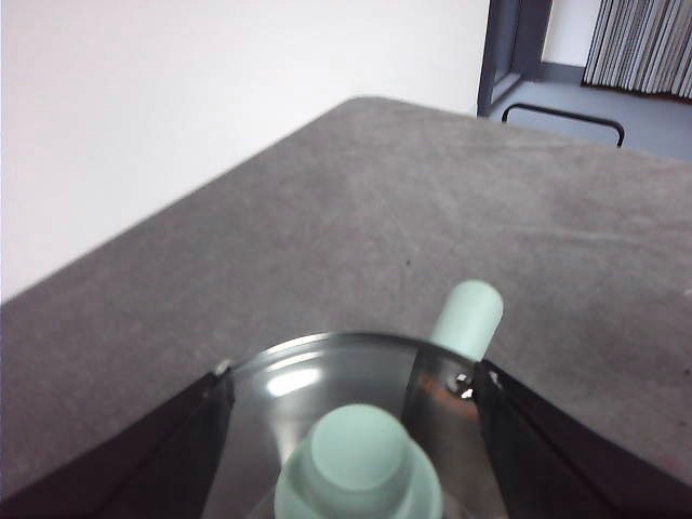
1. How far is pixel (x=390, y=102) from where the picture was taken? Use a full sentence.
From where the picture was taken, pixel (x=390, y=102) is about 79 cm away.
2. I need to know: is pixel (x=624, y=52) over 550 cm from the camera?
no
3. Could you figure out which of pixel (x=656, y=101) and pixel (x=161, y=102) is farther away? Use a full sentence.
Between pixel (x=656, y=101) and pixel (x=161, y=102), the greater distance from the camera belongs to pixel (x=656, y=101).
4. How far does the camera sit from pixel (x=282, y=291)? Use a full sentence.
The photo places pixel (x=282, y=291) at a depth of 45 cm.
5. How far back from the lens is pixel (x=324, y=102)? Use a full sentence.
Seen from the camera, pixel (x=324, y=102) lies at a depth of 76 cm.
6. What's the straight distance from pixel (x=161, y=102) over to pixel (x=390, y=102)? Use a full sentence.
Pixel (x=390, y=102) lies at a distance from pixel (x=161, y=102) of about 39 cm.
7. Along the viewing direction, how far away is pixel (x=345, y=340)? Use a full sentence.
From where the picture was taken, pixel (x=345, y=340) is about 23 cm away.
